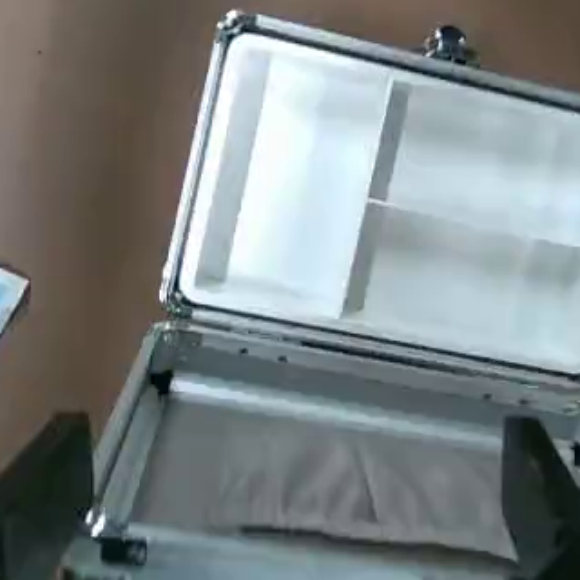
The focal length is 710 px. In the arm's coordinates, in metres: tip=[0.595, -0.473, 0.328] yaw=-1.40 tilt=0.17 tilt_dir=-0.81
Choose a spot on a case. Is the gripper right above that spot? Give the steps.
Case: at (405, 247)
Spot straight below the gripper: (268, 274)
Gap right in the image ≈ 0.078 m
Gap up in the image ≈ 0.014 m
Image right, in the arm's axes = (cos(yaw), sin(yaw)) = (cos(-1.40), sin(-1.40)) = (0.170, -0.985)
Image up, in the arm's axes = (-sin(yaw), cos(yaw)) = (0.985, 0.170)
Move = gap right * image right + gap up * image up = 0.078 * (0.170, -0.985) + 0.014 * (0.985, 0.170) = (0.027, -0.074) m
New position = tip + move = (0.595, -0.473) + (0.027, -0.074) = (0.622, -0.547) m
Length of the move = sqrt(0.027^2 + (-0.074)^2) = 0.079 m
Lined up (within 0.02 m)? 0.079 >= 0.02, so no
